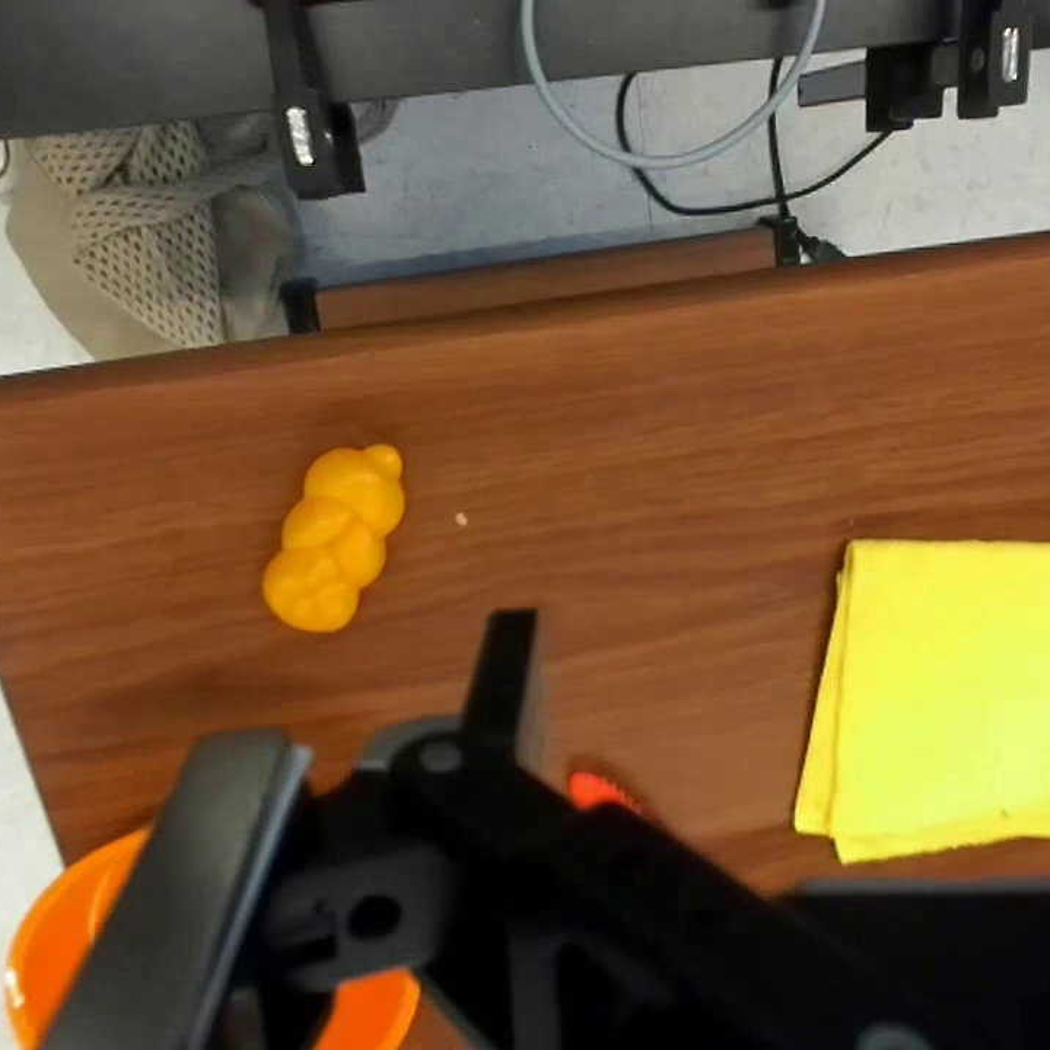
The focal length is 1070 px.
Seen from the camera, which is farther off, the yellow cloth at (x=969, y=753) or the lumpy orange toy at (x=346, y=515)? yellow cloth
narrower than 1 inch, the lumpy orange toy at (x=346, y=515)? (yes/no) no
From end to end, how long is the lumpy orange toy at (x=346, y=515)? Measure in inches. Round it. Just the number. 3
